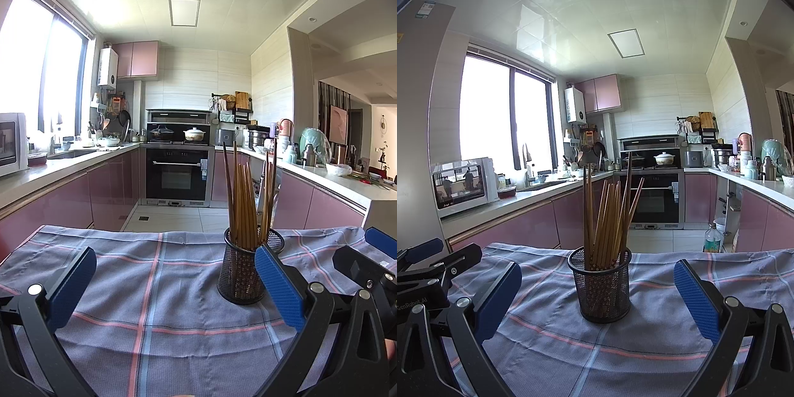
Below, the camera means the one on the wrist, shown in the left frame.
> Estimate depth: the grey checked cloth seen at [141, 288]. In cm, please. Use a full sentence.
In this image, the depth of the grey checked cloth seen at [141, 288] is roughly 27.8 cm.
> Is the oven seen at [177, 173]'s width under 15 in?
No.
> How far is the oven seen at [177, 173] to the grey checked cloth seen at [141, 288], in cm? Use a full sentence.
The distance separating the oven seen at [177, 173] and the grey checked cloth seen at [141, 288] is roughly 219.8 cm.
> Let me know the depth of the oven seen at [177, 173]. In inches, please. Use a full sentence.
The estimated depth of the oven seen at [177, 173] from the camera is 96.2 in.
